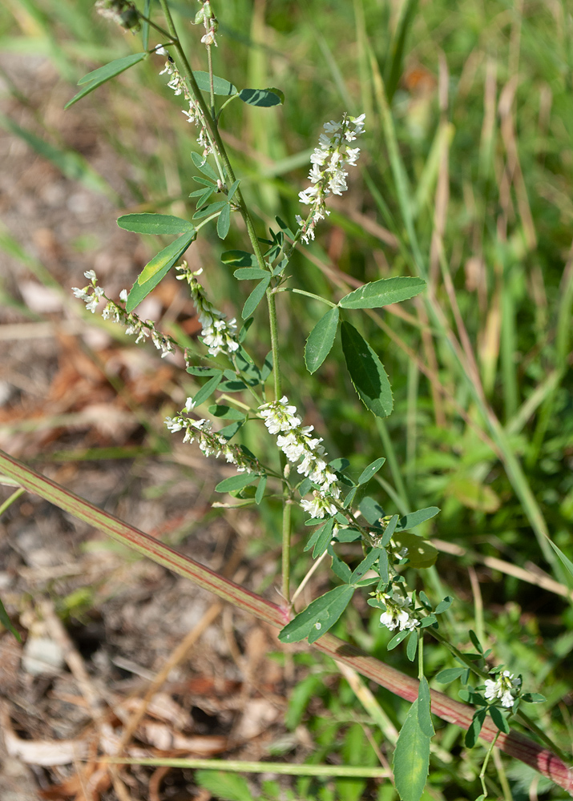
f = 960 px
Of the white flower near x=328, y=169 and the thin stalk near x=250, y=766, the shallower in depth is the white flower.
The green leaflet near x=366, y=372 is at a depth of 22 centimetres.
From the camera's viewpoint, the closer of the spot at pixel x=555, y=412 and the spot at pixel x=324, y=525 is the spot at pixel x=324, y=525.
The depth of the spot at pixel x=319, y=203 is 21 centimetres.
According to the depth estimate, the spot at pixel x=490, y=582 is 35 centimetres from the camera.
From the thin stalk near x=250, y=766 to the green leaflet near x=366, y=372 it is 14 centimetres.
